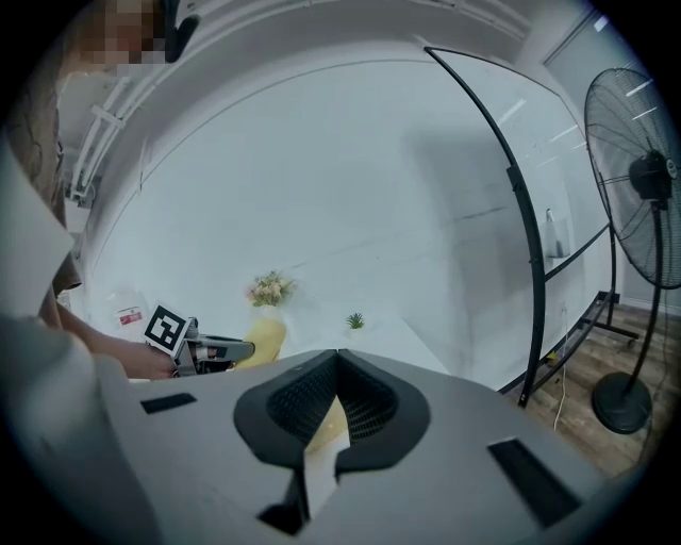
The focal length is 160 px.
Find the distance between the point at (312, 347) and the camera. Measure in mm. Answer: Roughly 574mm from the viewpoint.
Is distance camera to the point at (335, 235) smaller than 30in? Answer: yes
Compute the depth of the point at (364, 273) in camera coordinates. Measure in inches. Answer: The camera is 24.0in from the point at (364, 273).
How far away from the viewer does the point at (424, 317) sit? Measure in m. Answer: Somewhere near 0.600m.
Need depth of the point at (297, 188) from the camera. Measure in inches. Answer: It's about 24.3in away.
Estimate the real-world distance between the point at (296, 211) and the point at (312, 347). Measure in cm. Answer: Just about 54.3cm.
